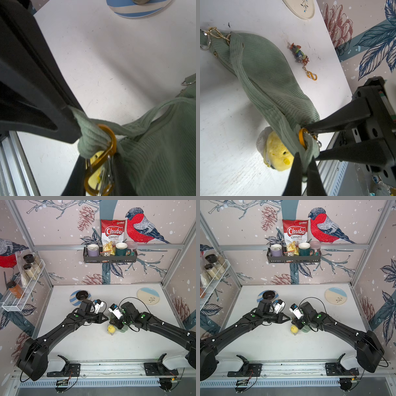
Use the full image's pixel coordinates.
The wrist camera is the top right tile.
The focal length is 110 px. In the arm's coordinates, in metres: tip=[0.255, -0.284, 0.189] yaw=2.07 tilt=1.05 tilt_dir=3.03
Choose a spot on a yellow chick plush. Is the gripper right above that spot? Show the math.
Yellow chick plush: at (279, 156)
Spot straight below the gripper: (241, 146)
Offset right in the image ≈ 0.011 m
Offset up in the image ≈ -0.006 m
Image right, in the arm's axes = (cos(yaw), sin(yaw)) = (cos(2.07), sin(2.07)) = (-0.479, 0.878)
Image up, in the arm's axes = (-sin(yaw), cos(yaw)) = (-0.878, -0.479)
Move = offset right × image right + offset up × image up = 0.011 × (-0.479, 0.878) + (-0.006) × (-0.878, -0.479) = (0.000, 0.013) m
Target = tip + move = (0.255, -0.284) + (0.000, 0.013) = (0.255, -0.271) m
Distance to move = √(0.000² + 0.013²) = 0.013 m
Lined up (within 0.02 m)? 0.013 < 0.02, so yes
